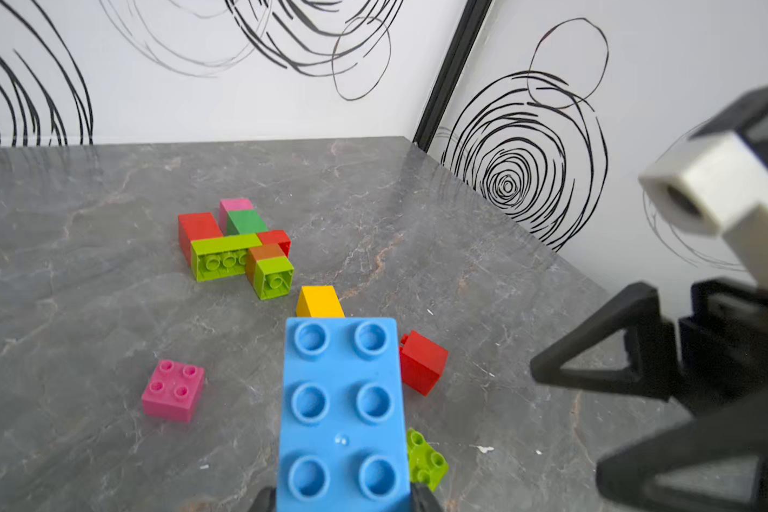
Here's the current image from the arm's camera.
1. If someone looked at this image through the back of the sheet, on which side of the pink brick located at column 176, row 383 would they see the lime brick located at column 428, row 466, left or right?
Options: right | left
left
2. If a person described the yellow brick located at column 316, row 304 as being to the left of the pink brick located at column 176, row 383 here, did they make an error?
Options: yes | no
yes
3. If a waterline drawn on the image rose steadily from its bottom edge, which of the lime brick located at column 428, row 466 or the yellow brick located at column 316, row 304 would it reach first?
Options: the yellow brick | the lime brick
the lime brick
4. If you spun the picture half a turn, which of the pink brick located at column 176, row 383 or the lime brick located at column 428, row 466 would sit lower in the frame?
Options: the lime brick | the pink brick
the pink brick
